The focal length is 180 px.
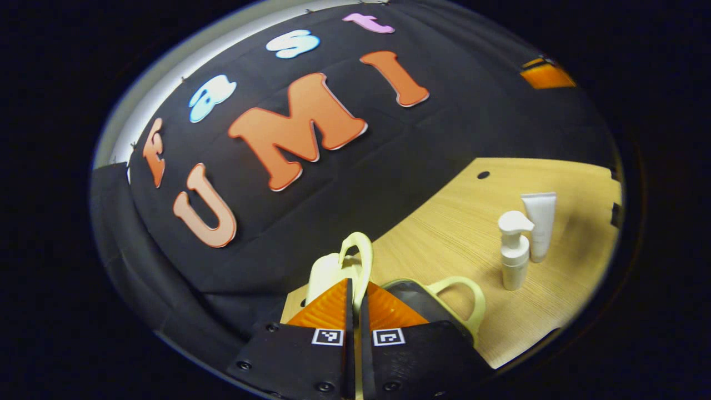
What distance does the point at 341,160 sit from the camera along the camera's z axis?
57.4 cm

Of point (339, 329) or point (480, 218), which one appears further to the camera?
point (480, 218)

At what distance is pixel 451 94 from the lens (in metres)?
0.526

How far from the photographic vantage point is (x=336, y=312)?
8.6 centimetres

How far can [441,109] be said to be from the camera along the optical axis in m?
0.550

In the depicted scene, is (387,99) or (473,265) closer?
(473,265)

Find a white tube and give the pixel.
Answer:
(539, 222)

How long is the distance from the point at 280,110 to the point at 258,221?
0.457 meters

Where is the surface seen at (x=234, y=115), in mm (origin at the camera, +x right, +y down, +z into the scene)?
(-436, -357, 454)

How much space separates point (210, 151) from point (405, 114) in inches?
29.21

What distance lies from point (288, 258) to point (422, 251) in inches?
20.49

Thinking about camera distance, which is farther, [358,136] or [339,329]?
[358,136]

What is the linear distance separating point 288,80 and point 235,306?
1.220 metres

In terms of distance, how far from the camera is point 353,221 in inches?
25.81

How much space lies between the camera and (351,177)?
23.59 inches

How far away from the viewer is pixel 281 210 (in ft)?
1.962

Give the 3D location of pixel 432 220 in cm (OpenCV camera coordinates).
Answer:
(29.6, 7.3, 63.1)

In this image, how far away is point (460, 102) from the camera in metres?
0.540

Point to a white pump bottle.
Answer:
[514,250]
